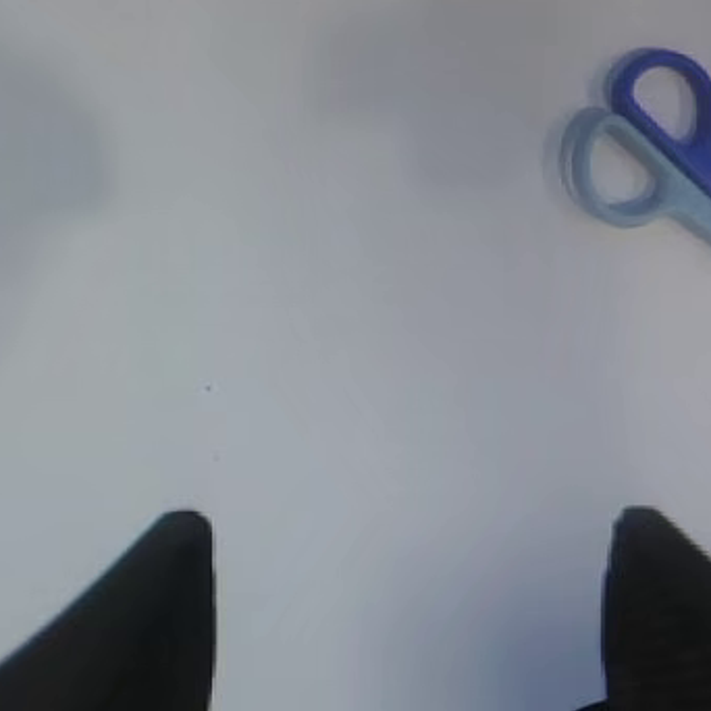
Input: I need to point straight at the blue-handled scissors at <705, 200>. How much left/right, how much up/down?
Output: Right: 3.2 inches; up: 0.1 inches.
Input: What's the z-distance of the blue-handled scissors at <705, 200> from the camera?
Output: 10.9 inches.
